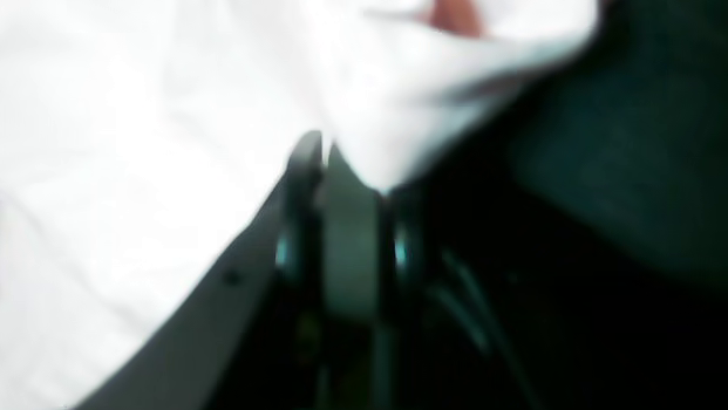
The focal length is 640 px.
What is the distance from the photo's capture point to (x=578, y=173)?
3.63 inches

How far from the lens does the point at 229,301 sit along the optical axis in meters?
0.080

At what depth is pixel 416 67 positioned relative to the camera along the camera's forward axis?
9.4 centimetres

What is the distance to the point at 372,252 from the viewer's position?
9.3 centimetres

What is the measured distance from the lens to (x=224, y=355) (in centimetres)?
7.0

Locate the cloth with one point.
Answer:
(120, 42)
